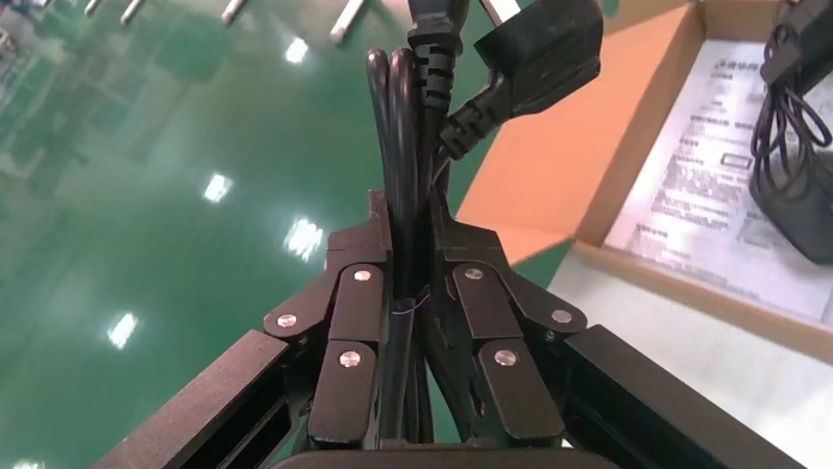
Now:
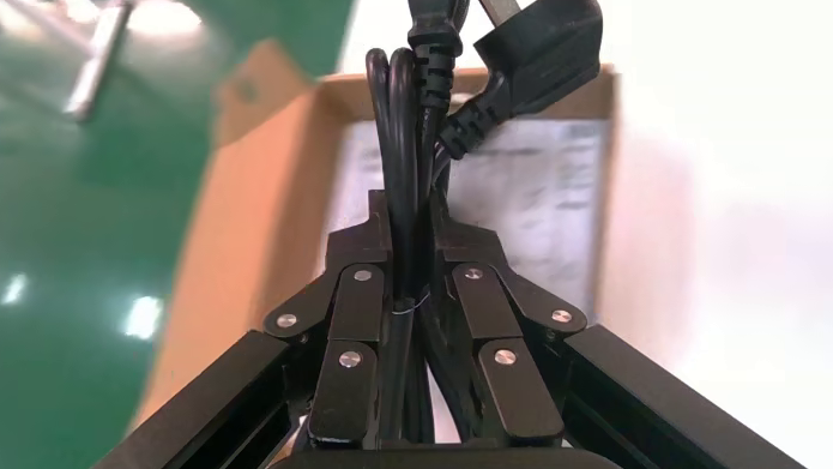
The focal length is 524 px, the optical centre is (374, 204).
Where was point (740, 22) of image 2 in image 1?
out of view
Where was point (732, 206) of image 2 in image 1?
out of view
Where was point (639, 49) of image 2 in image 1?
out of view
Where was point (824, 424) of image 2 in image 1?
out of view
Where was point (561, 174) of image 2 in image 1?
out of view
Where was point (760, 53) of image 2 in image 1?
out of view
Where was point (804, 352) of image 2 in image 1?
out of view
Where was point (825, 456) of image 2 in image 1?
out of view
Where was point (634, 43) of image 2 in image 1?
out of view
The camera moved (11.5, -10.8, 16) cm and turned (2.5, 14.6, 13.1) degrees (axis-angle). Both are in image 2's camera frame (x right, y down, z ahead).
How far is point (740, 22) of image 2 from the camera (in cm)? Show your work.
Same point in image 1: out of view, so can't triangulate
Estimated depth ≈ 28.8 cm
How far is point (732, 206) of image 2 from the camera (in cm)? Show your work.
Same point in image 1: out of view, so can't triangulate
Estimated depth ≈ 26.3 cm
